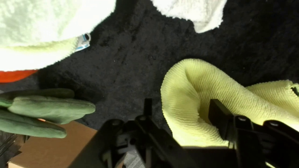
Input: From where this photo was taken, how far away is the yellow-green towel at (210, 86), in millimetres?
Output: 167
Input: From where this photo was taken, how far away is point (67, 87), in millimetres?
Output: 224
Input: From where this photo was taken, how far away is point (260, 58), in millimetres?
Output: 165
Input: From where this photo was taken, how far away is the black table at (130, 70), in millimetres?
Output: 196
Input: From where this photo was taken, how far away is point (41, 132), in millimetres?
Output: 185
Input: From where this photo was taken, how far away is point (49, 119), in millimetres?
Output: 201
